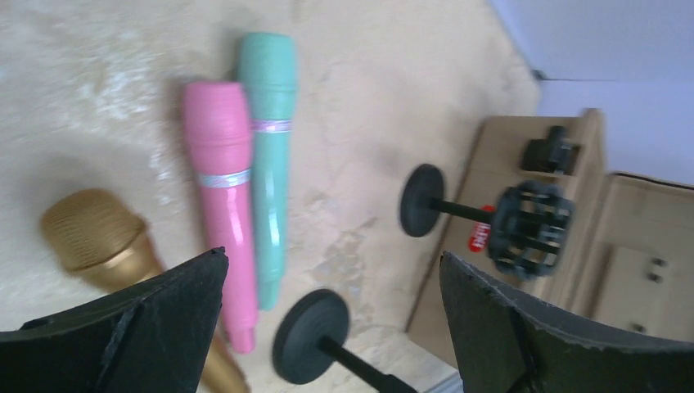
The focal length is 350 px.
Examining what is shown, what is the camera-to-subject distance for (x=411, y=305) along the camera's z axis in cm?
57.9

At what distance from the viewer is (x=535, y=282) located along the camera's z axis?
463mm

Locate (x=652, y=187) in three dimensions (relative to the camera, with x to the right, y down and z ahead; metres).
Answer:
(0.560, -0.023, 0.648)

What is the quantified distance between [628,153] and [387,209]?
24.64 inches

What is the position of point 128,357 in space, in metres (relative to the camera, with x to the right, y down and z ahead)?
(-0.052, 0.036, 0.080)

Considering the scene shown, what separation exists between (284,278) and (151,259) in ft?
0.514

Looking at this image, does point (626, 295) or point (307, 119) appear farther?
point (626, 295)

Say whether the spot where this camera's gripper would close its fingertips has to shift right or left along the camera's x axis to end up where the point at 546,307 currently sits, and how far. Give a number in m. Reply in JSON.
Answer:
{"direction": "right", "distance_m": 0.057}

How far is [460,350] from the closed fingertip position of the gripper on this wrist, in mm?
60

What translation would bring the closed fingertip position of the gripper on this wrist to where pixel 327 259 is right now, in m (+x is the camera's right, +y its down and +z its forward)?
(-0.020, 0.044, 0.253)

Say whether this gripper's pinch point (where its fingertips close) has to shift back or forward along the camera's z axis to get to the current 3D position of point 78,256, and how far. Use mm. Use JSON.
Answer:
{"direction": "forward", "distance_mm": 40}

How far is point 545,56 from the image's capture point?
747 mm

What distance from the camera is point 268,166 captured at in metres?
0.272

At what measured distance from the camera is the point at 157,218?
0.254m

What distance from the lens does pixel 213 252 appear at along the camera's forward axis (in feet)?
0.439

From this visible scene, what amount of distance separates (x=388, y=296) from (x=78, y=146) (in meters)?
0.418

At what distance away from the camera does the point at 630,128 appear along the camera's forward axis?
2.474ft

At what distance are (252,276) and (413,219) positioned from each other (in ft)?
0.882

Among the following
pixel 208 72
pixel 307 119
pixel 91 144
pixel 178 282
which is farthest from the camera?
pixel 307 119

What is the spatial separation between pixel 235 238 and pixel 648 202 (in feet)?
2.475

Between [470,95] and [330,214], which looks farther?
[470,95]

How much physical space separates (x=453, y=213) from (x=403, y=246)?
0.088 metres

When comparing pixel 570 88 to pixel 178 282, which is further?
pixel 570 88

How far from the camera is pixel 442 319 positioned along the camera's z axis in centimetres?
54.6

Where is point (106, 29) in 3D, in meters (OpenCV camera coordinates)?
(-0.148, -0.103, 0.209)

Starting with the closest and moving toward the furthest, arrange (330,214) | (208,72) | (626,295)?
(208,72) < (330,214) < (626,295)

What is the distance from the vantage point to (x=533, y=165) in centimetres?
50.6
